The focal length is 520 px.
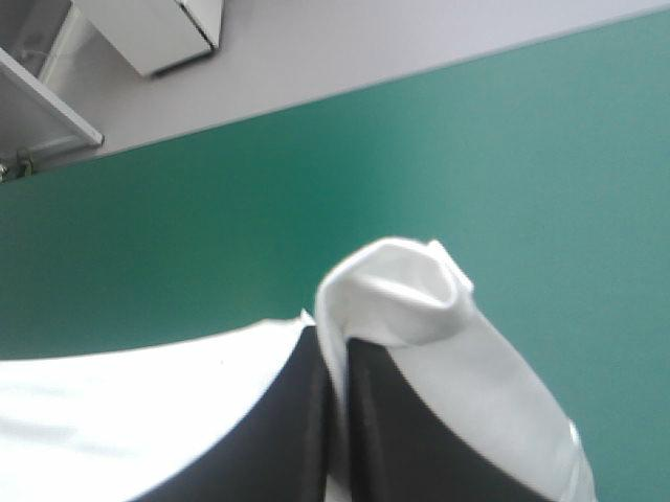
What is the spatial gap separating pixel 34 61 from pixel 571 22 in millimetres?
2815

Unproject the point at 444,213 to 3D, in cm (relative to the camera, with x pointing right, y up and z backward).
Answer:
(11.9, 1.4, -55.8)

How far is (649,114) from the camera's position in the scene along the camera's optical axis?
53.1 cm

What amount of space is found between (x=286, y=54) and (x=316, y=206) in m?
1.673

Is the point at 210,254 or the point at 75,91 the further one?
the point at 75,91

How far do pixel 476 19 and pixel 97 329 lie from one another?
1.541 meters

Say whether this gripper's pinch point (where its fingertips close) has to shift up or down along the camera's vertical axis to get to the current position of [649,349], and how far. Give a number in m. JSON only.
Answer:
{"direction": "down", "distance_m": 0.066}

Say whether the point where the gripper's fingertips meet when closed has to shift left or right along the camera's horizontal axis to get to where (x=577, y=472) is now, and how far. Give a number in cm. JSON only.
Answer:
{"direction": "right", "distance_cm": 17.9}

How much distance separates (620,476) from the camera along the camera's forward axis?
378 millimetres

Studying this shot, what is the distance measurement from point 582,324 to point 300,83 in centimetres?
172.8

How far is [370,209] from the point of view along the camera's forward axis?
600mm

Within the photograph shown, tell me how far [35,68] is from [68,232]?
8.673ft

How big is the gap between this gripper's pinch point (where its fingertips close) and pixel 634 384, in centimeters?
37.8

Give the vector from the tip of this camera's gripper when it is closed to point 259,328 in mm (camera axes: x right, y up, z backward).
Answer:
(-83, -80, -445)

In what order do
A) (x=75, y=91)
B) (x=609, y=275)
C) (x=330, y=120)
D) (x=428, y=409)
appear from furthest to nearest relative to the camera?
(x=75, y=91)
(x=330, y=120)
(x=609, y=275)
(x=428, y=409)

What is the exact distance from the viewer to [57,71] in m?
2.906

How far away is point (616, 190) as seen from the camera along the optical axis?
0.499 metres

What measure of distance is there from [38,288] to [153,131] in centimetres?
164.0

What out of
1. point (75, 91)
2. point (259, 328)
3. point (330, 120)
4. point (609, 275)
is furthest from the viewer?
point (75, 91)

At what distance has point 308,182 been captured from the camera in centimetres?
66.0

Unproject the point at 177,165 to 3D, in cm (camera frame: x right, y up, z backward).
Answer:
(-23.5, 9.2, -77.9)

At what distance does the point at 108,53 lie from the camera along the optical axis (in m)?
2.799

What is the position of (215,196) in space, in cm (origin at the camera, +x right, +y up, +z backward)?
(-16.3, 4.2, -71.2)

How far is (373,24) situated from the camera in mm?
1980

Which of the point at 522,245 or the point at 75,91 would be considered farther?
the point at 75,91

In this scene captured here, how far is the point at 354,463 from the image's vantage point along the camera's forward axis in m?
0.093

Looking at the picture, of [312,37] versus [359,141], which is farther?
[312,37]
